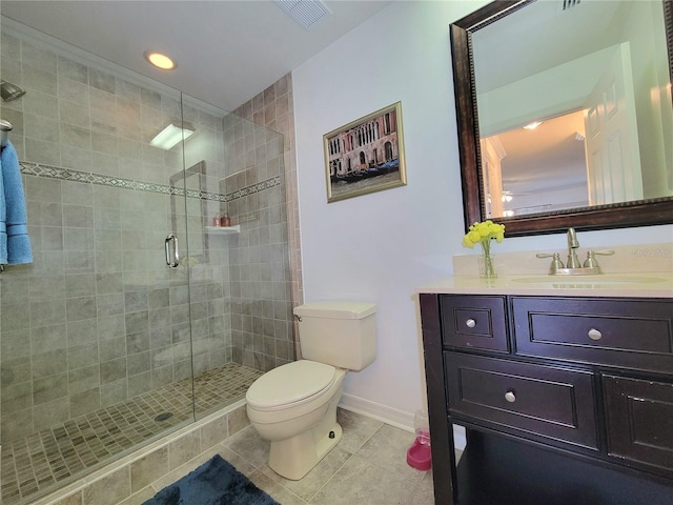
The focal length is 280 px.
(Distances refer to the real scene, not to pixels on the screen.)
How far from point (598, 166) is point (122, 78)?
2.92 meters

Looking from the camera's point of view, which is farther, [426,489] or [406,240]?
[406,240]

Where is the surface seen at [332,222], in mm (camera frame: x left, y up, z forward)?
(25, 202, 1851)

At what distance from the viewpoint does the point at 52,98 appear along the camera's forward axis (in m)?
1.74

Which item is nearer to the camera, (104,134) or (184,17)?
(184,17)

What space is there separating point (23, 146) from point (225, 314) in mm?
1681

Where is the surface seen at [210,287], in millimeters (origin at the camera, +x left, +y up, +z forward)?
(1098, -308, 2404)

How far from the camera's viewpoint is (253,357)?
232 centimetres

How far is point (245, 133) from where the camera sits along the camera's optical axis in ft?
7.77

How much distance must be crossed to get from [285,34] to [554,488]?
260 cm

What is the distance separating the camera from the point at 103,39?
1.68 m

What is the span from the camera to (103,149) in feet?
6.38

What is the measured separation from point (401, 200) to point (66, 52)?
7.64ft

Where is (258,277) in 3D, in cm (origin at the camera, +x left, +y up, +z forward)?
(66, -21, 231)

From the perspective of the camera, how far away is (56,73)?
69.2 inches

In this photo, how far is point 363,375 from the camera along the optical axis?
1723 millimetres

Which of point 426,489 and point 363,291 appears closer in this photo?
point 426,489

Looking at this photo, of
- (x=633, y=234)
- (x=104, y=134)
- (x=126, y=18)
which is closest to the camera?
(x=633, y=234)

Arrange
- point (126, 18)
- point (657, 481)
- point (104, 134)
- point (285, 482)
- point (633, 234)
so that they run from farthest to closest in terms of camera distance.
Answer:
1. point (104, 134)
2. point (126, 18)
3. point (285, 482)
4. point (633, 234)
5. point (657, 481)

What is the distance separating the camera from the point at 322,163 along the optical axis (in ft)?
6.25

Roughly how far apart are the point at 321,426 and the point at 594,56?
203cm

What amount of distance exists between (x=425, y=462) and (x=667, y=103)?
1.68 metres

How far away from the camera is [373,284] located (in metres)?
1.66
